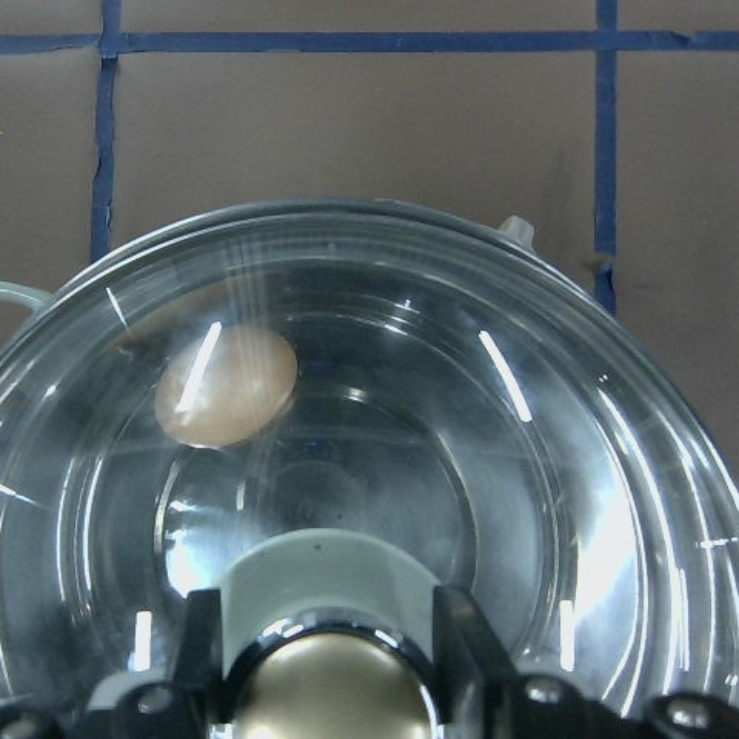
The lid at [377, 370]: lateral and vertical shift needed to align the TCP?
[A] 28 millimeters right, 48 millimeters down [B] 28 millimeters left, 48 millimeters down [C] 28 millimeters left, 48 millimeters up [D] 28 millimeters right, 48 millimeters up
Answer: D
What's the remaining forward stroke to the lid?
[A] 116 millimeters [B] 67 millimeters
Answer: A
if the hand moves 60 millimeters straight ahead, does it still fall short of the egg at [227, 385]
[A] Yes [B] No
Answer: A
In the camera on the hand, the egg at [227, 385] is how much up or down from the gripper center line?
[A] 42 millimeters up [B] 42 millimeters down
Answer: A
What's the lateral misalignment of the egg at [227, 385] relative to the jaws?
[A] 30 millimeters right [B] 30 millimeters left
Answer: B
